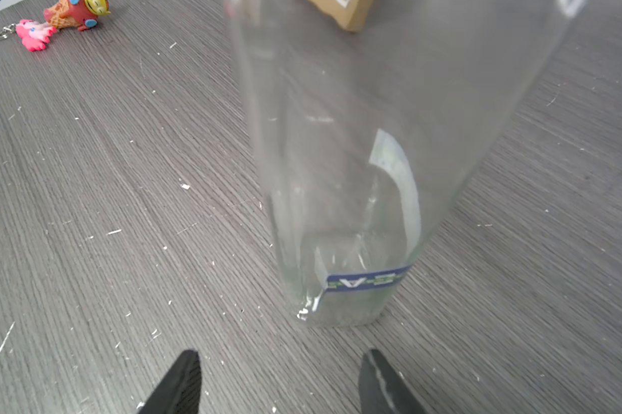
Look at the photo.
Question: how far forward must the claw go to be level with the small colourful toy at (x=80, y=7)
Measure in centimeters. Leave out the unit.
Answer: 36.2

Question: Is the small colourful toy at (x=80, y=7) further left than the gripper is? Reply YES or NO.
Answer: YES

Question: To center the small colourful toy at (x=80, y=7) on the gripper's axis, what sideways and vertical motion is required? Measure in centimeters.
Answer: 24.3 to the left, then 7.1 up

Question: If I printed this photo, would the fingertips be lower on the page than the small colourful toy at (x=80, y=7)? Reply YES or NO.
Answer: YES

